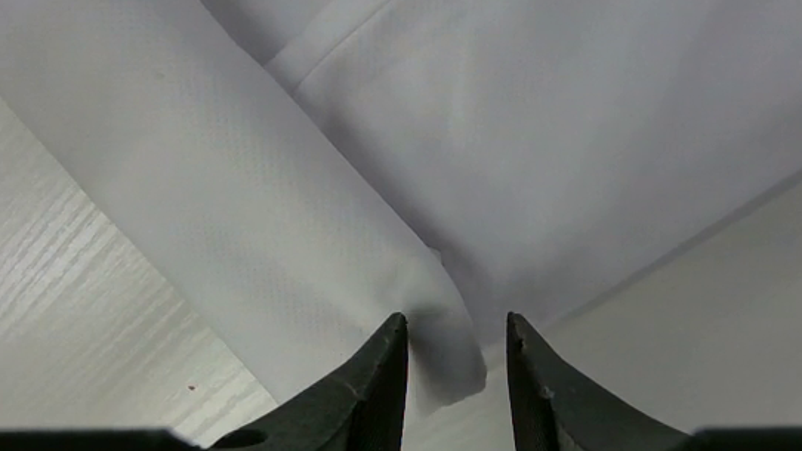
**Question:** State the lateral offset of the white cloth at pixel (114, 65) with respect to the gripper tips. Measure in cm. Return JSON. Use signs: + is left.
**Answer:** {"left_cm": 8.8}

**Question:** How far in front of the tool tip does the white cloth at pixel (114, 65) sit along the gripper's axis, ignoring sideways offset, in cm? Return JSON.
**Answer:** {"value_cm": 5.2}

